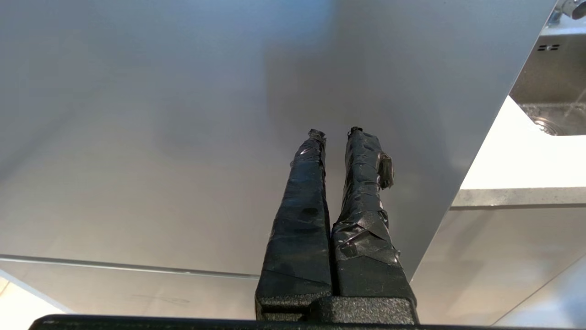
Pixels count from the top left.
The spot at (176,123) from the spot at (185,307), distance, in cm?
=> around 39.9 cm
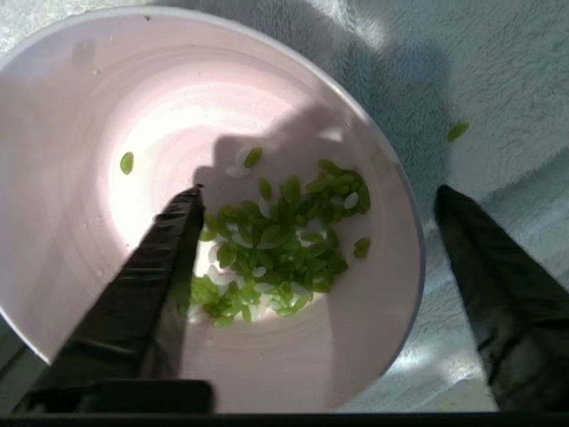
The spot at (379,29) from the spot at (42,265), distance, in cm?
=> around 14.1 cm
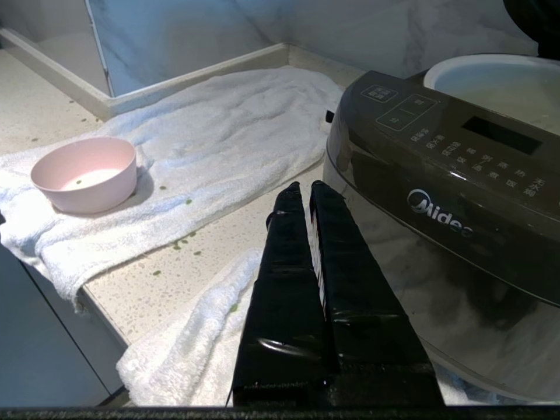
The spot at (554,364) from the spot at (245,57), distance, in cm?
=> around 69.8 cm
